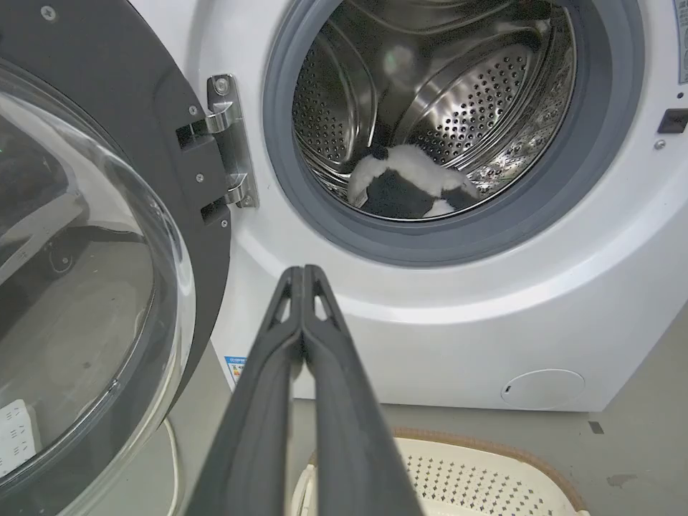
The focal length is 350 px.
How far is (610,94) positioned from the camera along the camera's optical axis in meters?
0.323

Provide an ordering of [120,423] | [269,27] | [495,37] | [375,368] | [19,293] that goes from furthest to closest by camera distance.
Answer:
[495,37]
[375,368]
[269,27]
[120,423]
[19,293]

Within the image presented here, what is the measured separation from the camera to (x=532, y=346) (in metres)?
0.500

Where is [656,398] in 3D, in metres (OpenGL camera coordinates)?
(0.527, -0.239, -0.647)

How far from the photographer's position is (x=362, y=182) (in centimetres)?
55.3

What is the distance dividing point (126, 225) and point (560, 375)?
0.585 meters

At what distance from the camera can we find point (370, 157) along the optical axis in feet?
1.862

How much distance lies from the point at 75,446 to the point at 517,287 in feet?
1.593

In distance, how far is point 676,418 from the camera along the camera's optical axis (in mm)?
618

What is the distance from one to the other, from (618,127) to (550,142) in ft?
0.281

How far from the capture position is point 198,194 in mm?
305

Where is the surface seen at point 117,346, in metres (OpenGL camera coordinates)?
(-0.197, -0.078, -0.283)

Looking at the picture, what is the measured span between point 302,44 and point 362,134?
431 mm

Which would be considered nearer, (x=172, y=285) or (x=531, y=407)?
(x=172, y=285)

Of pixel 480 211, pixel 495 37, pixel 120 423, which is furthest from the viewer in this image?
pixel 495 37

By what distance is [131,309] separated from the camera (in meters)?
0.280

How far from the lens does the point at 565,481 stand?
0.407 metres

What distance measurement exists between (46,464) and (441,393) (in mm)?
514

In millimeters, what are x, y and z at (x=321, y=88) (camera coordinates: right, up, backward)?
(-43, 309, -629)

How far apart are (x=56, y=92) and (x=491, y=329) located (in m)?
0.506

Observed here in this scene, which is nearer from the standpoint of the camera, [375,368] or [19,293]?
[19,293]

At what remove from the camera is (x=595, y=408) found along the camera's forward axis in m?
0.591

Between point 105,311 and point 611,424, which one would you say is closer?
point 105,311
